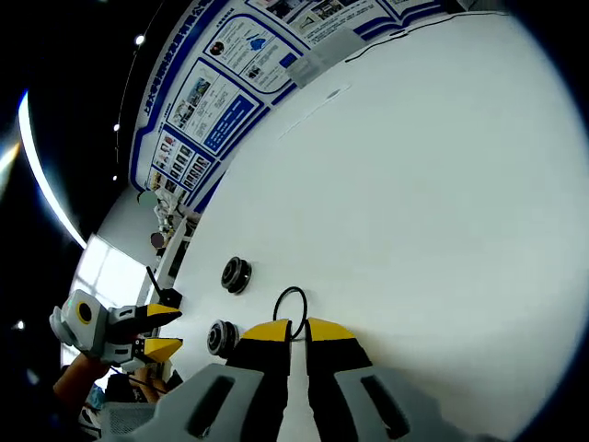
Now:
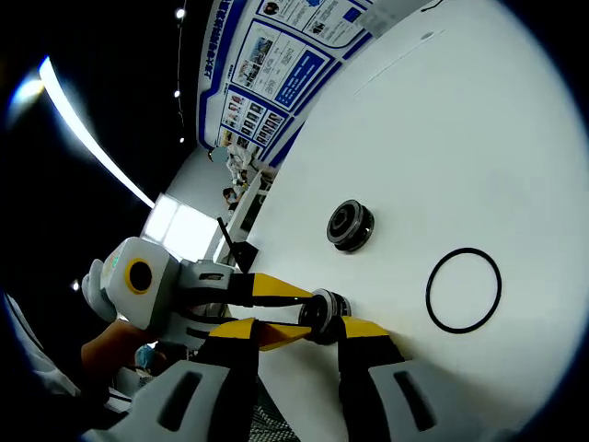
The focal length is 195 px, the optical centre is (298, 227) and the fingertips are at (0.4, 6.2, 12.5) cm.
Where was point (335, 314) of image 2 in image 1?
[225, 334]
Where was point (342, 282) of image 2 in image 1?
[232, 314]
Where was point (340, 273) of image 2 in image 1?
[230, 308]
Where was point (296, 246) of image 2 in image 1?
[207, 291]
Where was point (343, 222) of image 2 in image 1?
[229, 273]
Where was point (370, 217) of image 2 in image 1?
[248, 268]
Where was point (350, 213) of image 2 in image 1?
[233, 266]
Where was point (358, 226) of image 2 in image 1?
[238, 275]
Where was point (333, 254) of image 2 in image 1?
[226, 296]
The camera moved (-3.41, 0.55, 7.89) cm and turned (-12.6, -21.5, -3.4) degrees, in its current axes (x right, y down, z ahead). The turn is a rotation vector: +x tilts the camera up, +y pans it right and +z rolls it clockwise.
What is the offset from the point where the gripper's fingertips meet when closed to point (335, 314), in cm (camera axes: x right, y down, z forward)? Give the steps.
Match in image 1: (225, 334)
Lens distortion: too large to triangulate
Estimated depth ≈ 12.2 cm
Right of the camera ≈ 2.5 cm
Down from the camera ≈ 5.9 cm
Offset = (right, down, depth) − fingertips = (2.5, 5.9, 12.2) − (0.4, 6.2, 12.5) = (2.1, -0.3, -0.3) cm
If I closed now, would that point be between the fingertips? maybe
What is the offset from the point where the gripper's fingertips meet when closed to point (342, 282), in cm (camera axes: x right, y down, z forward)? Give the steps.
Match in image 1: (232, 314)
Lens distortion: too large to triangulate
Estimated depth ≈ 15.3 cm
Right of the camera ≈ 3.7 cm
Down from the camera ≈ 4.5 cm
Offset = (right, down, depth) − fingertips = (3.7, 4.5, 15.3) − (0.4, 6.2, 12.5) = (3.3, -1.7, 2.8) cm
If I closed now, would that point be between the fingertips? no
